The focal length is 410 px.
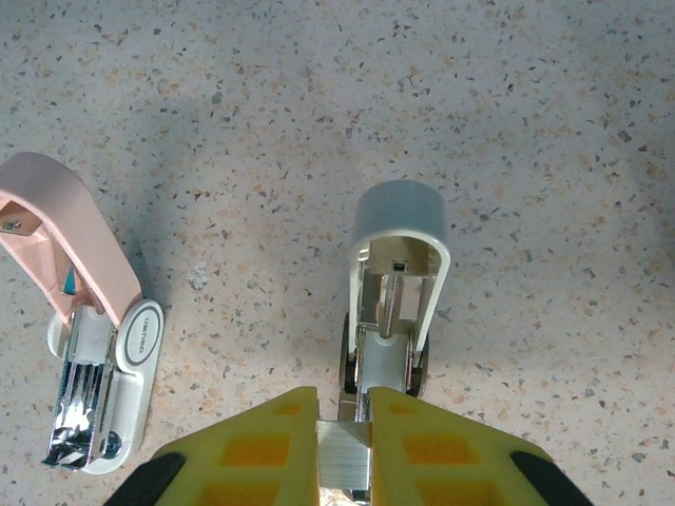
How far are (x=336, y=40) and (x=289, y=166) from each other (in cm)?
5.3

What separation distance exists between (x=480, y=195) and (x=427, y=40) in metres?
0.063

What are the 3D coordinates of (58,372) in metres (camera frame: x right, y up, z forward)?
(-0.110, -0.045, 0.160)

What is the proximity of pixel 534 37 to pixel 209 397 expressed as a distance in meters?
0.183

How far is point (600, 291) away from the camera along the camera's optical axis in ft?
0.479

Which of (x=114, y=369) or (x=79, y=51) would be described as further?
(x=79, y=51)

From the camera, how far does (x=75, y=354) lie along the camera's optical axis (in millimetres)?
137

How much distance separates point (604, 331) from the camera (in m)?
0.145

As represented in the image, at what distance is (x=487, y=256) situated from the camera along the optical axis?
150mm

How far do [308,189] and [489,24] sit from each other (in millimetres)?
93

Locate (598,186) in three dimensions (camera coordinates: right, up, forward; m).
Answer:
(0.094, 0.026, 0.149)

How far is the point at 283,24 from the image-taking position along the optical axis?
162mm

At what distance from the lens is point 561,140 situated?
0.151 m

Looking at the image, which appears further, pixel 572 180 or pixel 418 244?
pixel 572 180

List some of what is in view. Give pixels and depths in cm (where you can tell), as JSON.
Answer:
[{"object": "small silver block", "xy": [342, 454]}, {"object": "table", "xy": [527, 127], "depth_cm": 15.2}]

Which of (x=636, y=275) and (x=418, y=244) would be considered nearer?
(x=418, y=244)

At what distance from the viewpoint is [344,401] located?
14.0 cm

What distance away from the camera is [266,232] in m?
0.157
